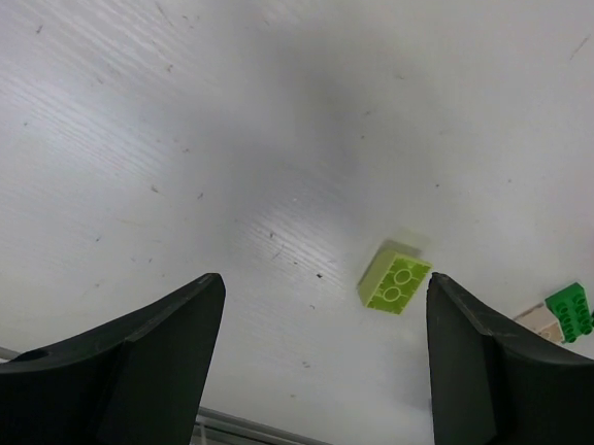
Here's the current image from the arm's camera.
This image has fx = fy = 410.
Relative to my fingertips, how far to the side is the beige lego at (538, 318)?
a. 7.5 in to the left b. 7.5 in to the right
b.
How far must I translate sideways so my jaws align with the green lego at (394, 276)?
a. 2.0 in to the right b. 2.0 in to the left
a.
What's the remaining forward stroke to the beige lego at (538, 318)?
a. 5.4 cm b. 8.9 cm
b.
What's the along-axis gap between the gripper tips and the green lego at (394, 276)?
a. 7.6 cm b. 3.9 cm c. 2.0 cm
a.
